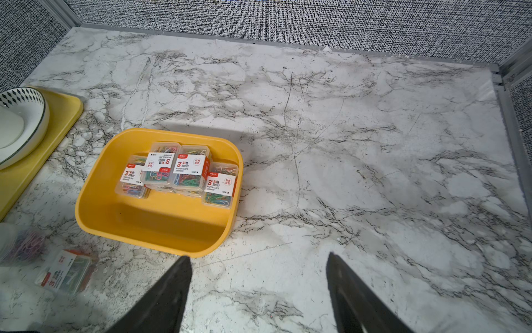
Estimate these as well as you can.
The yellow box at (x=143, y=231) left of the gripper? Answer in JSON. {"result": true}
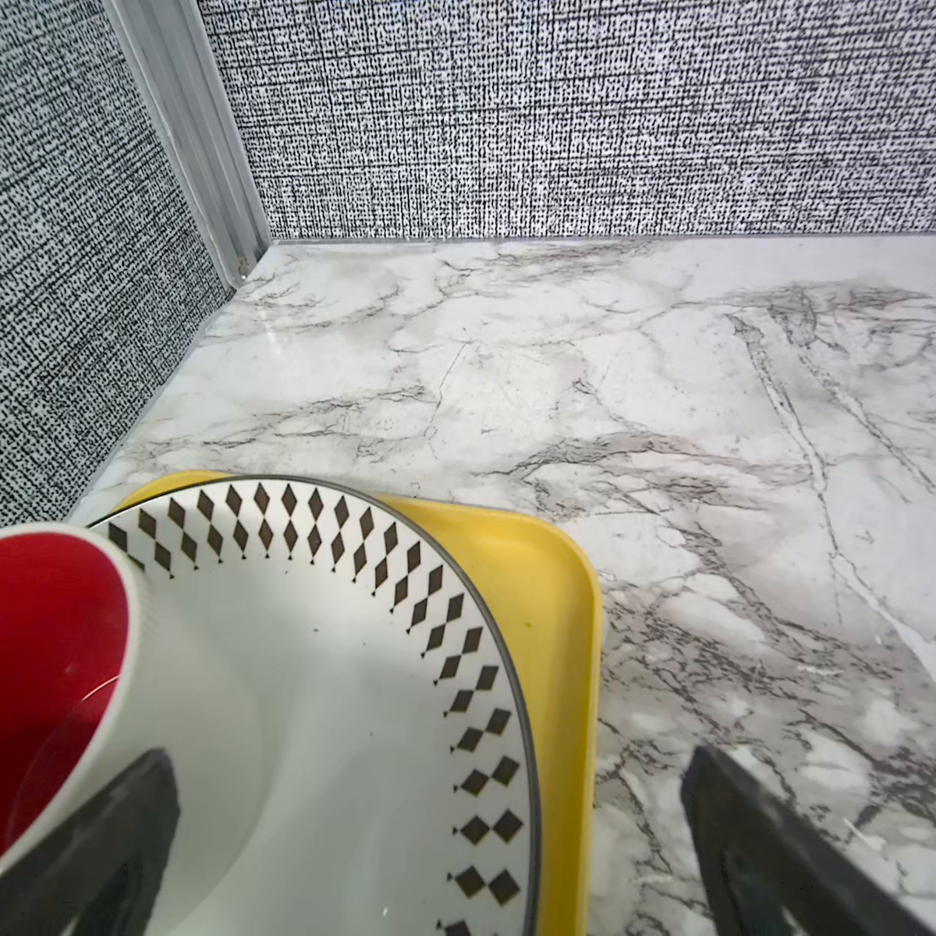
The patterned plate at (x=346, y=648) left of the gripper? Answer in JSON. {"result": true}
